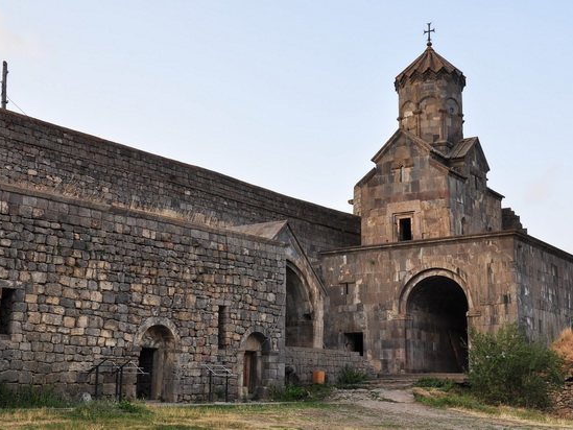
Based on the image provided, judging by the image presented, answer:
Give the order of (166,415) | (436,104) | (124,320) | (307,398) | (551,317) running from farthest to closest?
1. (436,104)
2. (551,317)
3. (307,398)
4. (124,320)
5. (166,415)

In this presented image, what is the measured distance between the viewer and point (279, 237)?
21.4m

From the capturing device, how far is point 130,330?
52.4 ft

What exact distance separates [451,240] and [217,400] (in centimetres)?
991

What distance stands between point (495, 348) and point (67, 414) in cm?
1115

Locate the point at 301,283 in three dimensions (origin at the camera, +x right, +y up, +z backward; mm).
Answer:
(425, -1989, -24125)

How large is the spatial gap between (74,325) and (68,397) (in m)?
1.27

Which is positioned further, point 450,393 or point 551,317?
point 551,317

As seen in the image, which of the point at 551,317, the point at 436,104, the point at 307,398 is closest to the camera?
the point at 307,398

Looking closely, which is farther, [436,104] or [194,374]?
[436,104]

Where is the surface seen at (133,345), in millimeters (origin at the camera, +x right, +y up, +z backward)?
(-2958, -2525, -15983)

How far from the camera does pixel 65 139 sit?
20731mm

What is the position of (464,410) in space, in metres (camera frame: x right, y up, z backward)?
(3.85, -4.23, -17.91)

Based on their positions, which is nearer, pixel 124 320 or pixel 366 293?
pixel 124 320

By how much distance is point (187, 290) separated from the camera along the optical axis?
17249 mm

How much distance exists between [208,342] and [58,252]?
4166 millimetres

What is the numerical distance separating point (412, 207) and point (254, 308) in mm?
11083

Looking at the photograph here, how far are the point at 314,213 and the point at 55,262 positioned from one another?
1537 cm

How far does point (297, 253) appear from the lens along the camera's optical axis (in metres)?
23.8

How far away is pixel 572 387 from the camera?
2085 centimetres

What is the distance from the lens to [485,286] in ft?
77.5

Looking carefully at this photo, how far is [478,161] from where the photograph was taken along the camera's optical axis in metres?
29.8

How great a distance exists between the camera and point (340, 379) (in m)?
22.3
